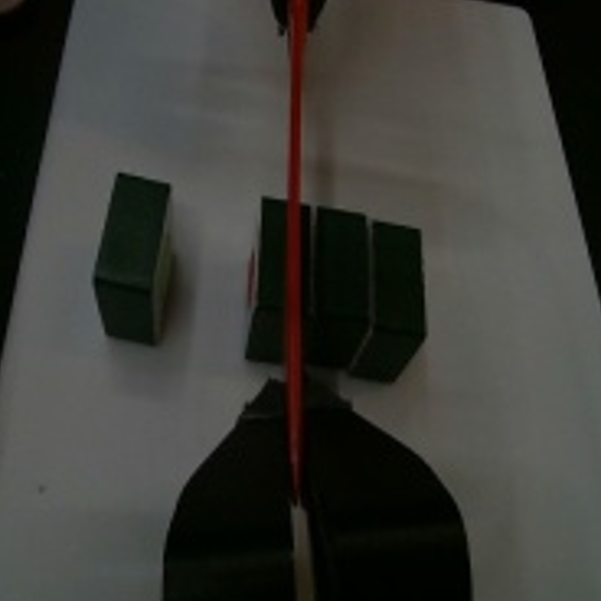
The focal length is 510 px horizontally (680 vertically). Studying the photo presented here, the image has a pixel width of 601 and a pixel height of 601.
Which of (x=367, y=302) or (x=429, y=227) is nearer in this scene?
(x=367, y=302)

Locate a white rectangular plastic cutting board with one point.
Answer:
[494,217]

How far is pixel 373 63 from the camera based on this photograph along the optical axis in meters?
0.266

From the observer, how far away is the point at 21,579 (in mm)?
147

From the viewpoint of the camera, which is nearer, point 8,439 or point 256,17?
point 8,439

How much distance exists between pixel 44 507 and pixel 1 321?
0.183ft

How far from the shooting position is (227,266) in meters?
0.201

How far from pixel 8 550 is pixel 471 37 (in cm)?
28.7

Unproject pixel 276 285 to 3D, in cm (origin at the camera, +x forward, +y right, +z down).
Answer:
(16.3, -0.8, -0.4)

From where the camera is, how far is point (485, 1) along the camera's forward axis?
0.996 ft

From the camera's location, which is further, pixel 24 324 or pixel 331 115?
pixel 331 115

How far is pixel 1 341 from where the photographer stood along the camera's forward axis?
6.87 inches

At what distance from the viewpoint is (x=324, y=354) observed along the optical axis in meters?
0.179

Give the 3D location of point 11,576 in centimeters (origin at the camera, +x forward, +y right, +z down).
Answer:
(14.7, -8.8, 6.3)

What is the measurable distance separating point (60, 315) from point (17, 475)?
45 millimetres

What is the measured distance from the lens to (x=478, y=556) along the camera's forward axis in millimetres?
180

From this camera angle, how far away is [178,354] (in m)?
0.183
